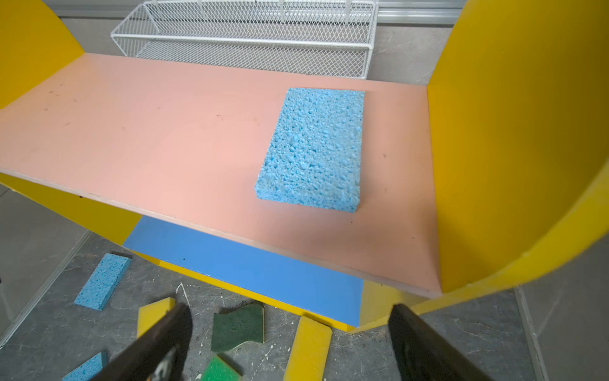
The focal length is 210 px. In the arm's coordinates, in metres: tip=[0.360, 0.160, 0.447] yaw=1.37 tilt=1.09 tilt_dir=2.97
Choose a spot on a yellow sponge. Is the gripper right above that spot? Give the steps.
Yellow sponge: at (311, 342)
Spot straight below the gripper: (301, 345)
Offset right in the image ~ 0.020 m
Offset up in the image ~ 0.005 m
Image right, in the arm's axes = (cos(yaw), sin(yaw)) = (cos(1.37), sin(1.37)) = (0.199, 0.980)
Image up, in the arm's axes = (-sin(yaw), cos(yaw)) = (-0.980, 0.199)
Move = offset right * image right + offset up * image up = 0.020 * (0.199, 0.980) + 0.005 * (-0.980, 0.199) = (-0.001, 0.021) m
Target = tip + move = (0.360, 0.160) + (-0.001, 0.021) = (0.359, 0.181) m
Distance to move = sqrt((-0.001)**2 + 0.021**2) = 0.021 m
Lined up (within 0.02 m)? 0.021 >= 0.02, so no
